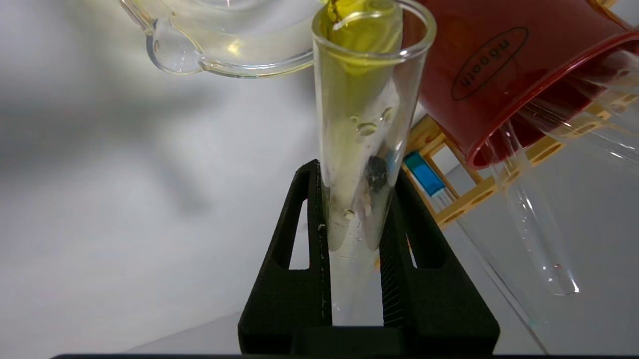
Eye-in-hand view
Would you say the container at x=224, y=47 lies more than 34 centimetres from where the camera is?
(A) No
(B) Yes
(A)
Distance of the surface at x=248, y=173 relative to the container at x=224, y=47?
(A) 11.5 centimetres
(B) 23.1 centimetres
(A)
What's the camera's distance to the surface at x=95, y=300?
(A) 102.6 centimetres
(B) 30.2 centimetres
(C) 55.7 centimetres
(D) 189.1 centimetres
(B)
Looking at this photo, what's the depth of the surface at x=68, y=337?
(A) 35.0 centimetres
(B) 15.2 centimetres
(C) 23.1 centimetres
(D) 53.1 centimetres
(A)
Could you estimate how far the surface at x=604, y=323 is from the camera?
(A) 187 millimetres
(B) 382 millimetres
(B)
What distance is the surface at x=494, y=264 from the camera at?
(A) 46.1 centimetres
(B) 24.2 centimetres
(A)
